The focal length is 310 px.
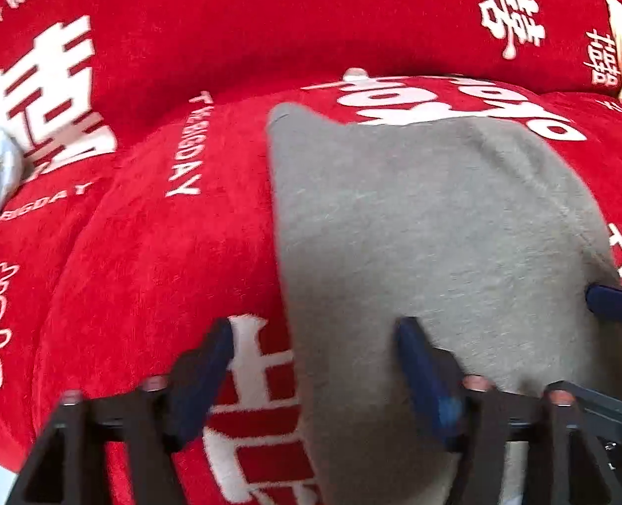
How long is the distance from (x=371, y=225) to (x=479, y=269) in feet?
0.19

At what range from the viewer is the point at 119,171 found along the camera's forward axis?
36.5 cm

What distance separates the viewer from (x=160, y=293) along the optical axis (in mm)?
195

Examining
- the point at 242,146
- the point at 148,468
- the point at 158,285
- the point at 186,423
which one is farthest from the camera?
the point at 242,146

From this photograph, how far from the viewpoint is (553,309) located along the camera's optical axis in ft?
0.38

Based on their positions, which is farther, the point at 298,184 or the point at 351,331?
the point at 298,184

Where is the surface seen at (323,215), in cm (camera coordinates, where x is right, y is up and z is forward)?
(0.6, 1.8, 15.3)

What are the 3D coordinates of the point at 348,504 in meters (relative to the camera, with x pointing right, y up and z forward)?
(0.014, -0.099, 0.090)

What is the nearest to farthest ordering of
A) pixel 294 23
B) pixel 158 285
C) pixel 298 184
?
pixel 298 184 < pixel 158 285 < pixel 294 23

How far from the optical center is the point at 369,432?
10.0 centimetres

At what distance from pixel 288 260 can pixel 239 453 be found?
0.11m

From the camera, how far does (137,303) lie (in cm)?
19.3

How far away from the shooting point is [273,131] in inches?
8.29

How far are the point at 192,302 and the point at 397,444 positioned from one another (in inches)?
5.85

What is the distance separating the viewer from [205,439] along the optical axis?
0.15 meters

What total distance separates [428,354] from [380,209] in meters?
0.08

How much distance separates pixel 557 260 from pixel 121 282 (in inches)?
11.55

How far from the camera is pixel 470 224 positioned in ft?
0.47

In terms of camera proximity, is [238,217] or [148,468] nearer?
[148,468]

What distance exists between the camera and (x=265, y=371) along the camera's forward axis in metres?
0.16

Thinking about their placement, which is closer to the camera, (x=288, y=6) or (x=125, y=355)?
(x=125, y=355)

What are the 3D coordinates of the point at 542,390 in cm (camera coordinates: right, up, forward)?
(10.6, -6.5, 10.0)

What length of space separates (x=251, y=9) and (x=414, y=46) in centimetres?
25.4
